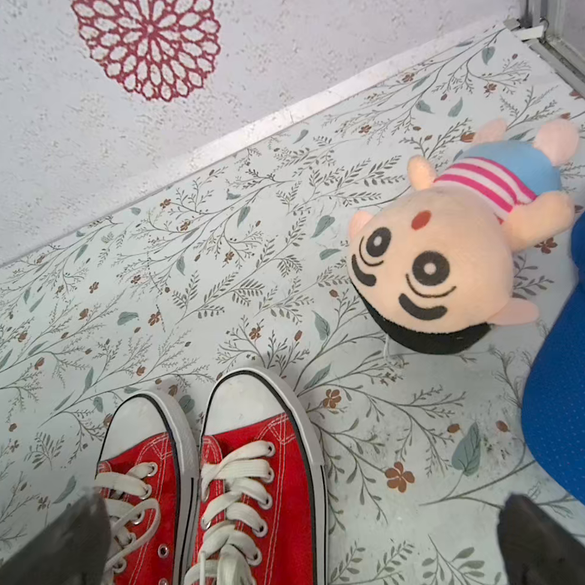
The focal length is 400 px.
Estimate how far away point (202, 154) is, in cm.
63.3
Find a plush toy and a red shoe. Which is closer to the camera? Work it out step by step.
Plush toy: pixel (432, 269), depth ≈ 25.4 cm
Red shoe: pixel (256, 576), depth ≈ 22.4 cm
Compare the depths: 22.4 < 25.4
Closer to the camera: red shoe
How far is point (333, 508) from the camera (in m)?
0.286
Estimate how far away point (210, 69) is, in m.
0.557
